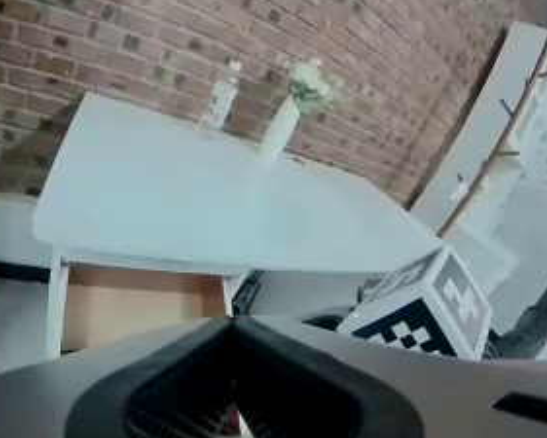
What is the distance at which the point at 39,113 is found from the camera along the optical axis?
1.998ft

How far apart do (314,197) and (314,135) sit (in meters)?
0.405

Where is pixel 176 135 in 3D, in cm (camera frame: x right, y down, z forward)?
(-24.5, -21.1, 69.5)

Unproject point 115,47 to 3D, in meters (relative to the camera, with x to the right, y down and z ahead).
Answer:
(-0.401, -0.441, 0.609)

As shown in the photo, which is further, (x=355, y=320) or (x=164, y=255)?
(x=164, y=255)

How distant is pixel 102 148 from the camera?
1.508 ft

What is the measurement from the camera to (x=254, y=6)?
0.710 m

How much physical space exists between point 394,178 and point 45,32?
1631mm

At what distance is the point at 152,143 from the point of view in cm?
59.1

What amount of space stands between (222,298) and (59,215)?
0.323 metres

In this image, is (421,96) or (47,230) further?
(421,96)

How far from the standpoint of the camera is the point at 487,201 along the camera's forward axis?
1.765m

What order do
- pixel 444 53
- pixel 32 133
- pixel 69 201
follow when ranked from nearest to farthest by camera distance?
pixel 69 201 < pixel 32 133 < pixel 444 53

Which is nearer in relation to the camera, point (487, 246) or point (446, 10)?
point (446, 10)

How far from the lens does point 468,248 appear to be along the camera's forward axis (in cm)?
146.3

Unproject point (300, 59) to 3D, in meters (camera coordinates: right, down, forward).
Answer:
(0.103, -0.521, 0.887)

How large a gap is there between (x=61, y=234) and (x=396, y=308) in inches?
12.52

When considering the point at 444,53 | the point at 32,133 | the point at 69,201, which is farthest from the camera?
the point at 444,53

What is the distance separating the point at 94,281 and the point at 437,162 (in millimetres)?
1871

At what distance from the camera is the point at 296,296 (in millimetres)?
1166

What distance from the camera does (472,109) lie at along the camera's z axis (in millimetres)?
1522

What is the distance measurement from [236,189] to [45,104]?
57.9 centimetres

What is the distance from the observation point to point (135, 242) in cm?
33.4
